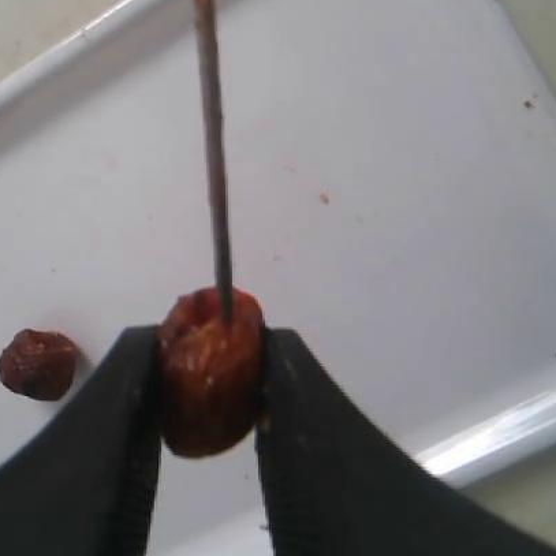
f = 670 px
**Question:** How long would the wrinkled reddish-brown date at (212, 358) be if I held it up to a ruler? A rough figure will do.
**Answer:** About 1 inch.

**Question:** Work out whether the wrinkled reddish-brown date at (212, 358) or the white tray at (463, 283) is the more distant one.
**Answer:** Looks like the white tray.

